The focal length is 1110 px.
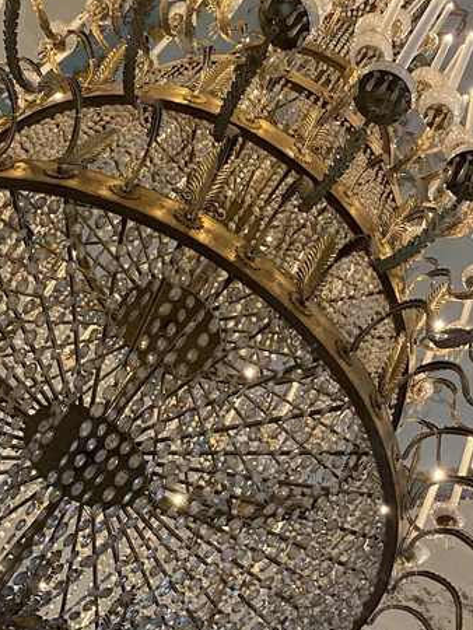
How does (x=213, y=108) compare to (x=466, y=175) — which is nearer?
(x=466, y=175)

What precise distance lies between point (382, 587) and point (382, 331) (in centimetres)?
68

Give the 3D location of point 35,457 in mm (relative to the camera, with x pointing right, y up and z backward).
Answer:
(-422, -297, -2289)

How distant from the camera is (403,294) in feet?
9.46

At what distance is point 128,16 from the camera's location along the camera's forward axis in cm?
354

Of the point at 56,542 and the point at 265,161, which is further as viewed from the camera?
the point at 265,161

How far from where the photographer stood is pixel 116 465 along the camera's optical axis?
230 centimetres

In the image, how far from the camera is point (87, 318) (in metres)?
2.42

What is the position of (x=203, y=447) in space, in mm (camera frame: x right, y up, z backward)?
(-69, -279, -2325)

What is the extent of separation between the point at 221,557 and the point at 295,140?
110 cm

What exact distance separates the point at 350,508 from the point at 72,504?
61 centimetres

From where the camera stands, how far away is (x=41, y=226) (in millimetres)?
2381

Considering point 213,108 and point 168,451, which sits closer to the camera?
point 168,451

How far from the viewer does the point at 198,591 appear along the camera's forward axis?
91.0 inches

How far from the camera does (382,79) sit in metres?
2.15

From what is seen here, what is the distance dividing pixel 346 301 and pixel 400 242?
34 centimetres

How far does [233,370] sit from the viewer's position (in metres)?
2.34

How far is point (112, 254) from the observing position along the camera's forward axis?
231 centimetres

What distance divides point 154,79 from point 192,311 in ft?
3.20

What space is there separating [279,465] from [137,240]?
0.56 metres

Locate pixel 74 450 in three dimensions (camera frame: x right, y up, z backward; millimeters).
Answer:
(-339, -282, -2293)
